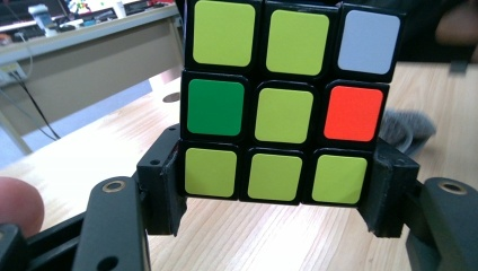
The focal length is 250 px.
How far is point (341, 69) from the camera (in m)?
0.072
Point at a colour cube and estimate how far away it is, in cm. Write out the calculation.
Pixel: (289, 60)
Opposite edges: (182, 96), (383, 106)
Span in the image = √((383 - 182)² + (106 - 96)²) = 201 px
True span ≈ 6.2 cm
Distance = focal length · true span / span in the image = 250 · 6.2 / 201 = 7.7 cm
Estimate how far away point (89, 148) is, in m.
0.375
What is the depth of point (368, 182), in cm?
8.2
